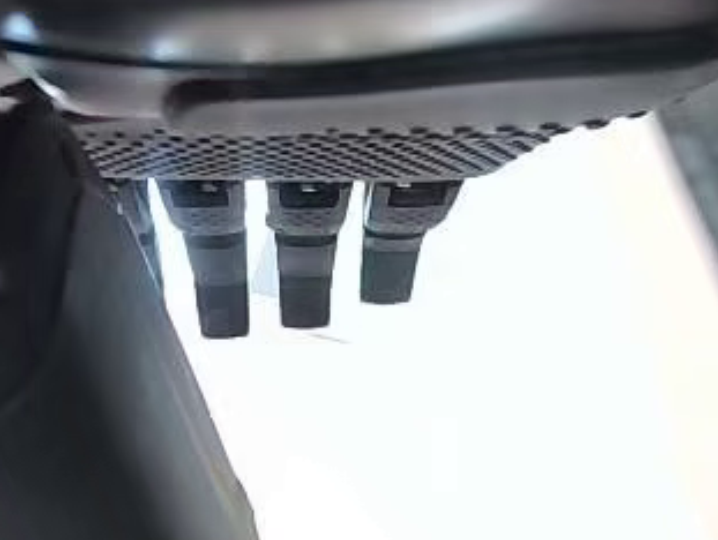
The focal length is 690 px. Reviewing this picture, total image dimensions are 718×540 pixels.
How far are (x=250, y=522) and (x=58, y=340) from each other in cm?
4.4

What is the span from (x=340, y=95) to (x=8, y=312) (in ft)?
0.105

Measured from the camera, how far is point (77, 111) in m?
0.058

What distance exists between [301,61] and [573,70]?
0.023m

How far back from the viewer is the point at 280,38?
0.052m

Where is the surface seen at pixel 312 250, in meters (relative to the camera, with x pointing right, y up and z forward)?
(-0.011, 0.004, 0.156)

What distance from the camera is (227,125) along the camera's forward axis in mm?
63

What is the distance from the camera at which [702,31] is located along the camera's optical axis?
0.058 meters

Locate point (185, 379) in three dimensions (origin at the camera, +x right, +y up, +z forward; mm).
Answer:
(-18, -11, 71)

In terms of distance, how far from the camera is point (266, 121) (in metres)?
0.063

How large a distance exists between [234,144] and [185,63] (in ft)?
0.087

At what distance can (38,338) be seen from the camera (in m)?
0.050

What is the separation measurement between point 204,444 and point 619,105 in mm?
52

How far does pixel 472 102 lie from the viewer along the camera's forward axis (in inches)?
2.47

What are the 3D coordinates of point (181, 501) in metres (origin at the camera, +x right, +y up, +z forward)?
(-0.017, -0.022, 0.065)

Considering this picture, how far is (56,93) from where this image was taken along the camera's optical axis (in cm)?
5.4

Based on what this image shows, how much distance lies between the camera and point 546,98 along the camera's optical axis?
6.2 cm
